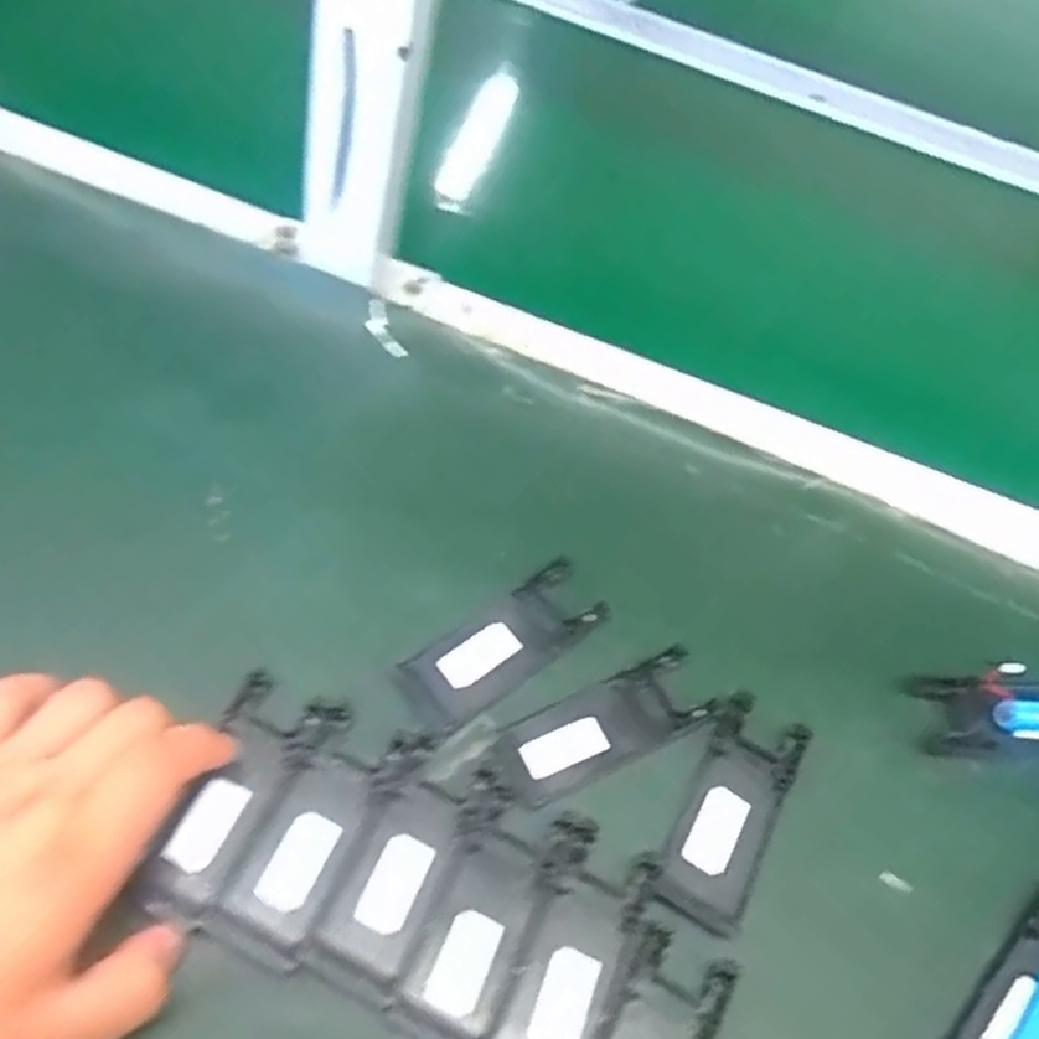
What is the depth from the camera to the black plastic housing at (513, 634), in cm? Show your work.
Edges: (422, 722), (601, 601)
True size parallel to the image plane ≈ 10.1 cm
Size in the image = √((601 − 422)² + (722 − 601)²) = 216 px
Focal length ≈ 960 px
Distance = focal length × true size / size in the image = 960 × 10.1 / 216 = 44.9 cm
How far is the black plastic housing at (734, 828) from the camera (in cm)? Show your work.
Edges: (752, 698), (672, 908)
True size parallel to the image plane ≈ 10.0 cm
Size in the image = √((752 − 672)² + (908 − 698)²) = 225 px
Distance = focal length × true size / size in the image = 960 × 10.0 / 225 = 42.7 cm
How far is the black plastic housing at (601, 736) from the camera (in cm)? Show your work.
Edges: (515, 800), (708, 704)
True size parallel to the image plane ≈ 9.9 cm
Size in the image = √((708 − 515)² + (800 − 704)²) = 216 px
Distance = focal length × true size / size in the image = 960 × 9.9 / 216 = 44.0 cm
